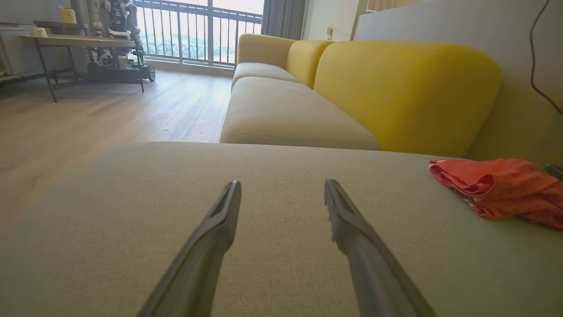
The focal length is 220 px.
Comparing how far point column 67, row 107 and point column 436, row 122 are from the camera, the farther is point column 67, row 107.
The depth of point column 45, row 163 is 949 millimetres.
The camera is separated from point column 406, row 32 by 1130 millimetres.
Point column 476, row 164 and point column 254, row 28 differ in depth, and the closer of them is point column 476, row 164.
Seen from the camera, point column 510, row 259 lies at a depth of 285 millimetres.
